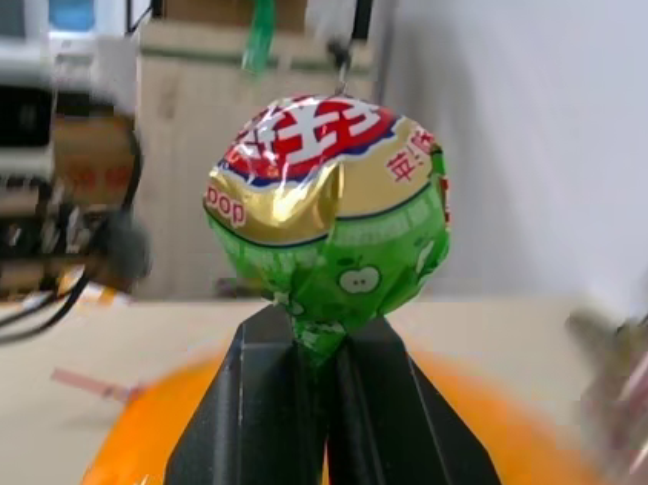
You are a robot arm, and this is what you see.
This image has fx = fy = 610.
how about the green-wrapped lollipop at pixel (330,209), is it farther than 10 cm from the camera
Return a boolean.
False

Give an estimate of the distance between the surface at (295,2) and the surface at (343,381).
Around 105.5 cm, point to point.

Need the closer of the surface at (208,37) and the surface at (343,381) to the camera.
The closer one is the surface at (343,381).

